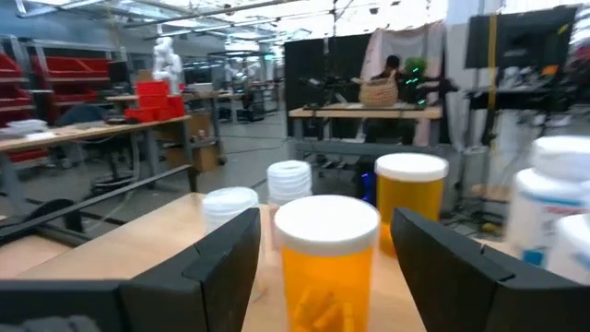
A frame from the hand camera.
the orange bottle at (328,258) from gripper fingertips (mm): 17
